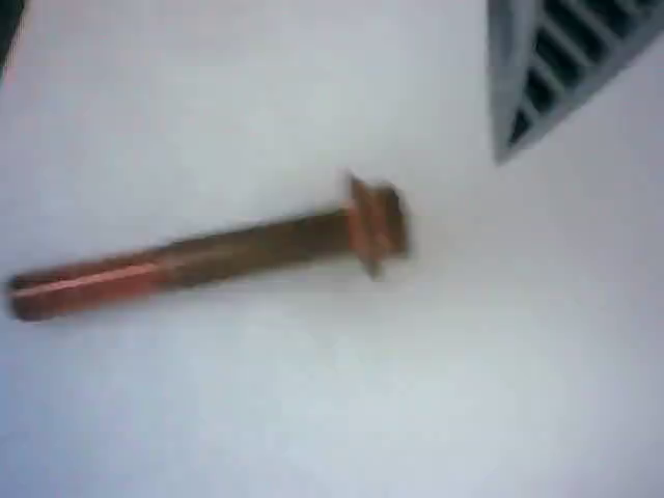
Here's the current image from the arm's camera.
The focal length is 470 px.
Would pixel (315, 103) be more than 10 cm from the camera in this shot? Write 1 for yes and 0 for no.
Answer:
1
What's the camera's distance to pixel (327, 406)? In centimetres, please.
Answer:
21.0
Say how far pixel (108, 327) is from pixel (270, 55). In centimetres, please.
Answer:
14.1
